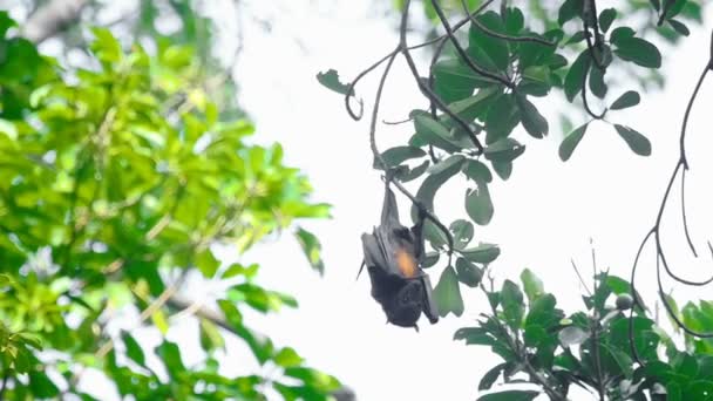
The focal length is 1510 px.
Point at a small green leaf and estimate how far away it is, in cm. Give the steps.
Pixel: (438, 134)
Opposite edges: (414, 120), (462, 149)
Apparent size = √((462 - 414)² + (149 - 120)²) = 56 px
Actual size ≈ 8.9 cm
Depth = focal length · actual size / apparent size = 1510 · 8.9 / 56 = 240.0 cm
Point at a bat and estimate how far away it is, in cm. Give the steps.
Pixel: (398, 267)
Opposite edges: (386, 179), (416, 330)
Apparent size = √((416 - 386)² + (330 - 179)²) = 154 px
Actual size ≈ 23.5 cm
Depth = focal length · actual size / apparent size = 1510 · 23.5 / 154 = 230.4 cm
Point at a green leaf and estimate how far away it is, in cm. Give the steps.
Pixel: (434, 187)
Opposite edges: (411, 216), (457, 158)
Apparent size = √((457 - 411)² + (216 - 158)²) = 74 px
Actual size ≈ 12.1 cm
Depth = focal length · actual size / apparent size = 1510 · 12.1 / 74 = 246.9 cm
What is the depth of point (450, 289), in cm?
252.6
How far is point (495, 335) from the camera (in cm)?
266.8
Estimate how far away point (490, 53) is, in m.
2.416
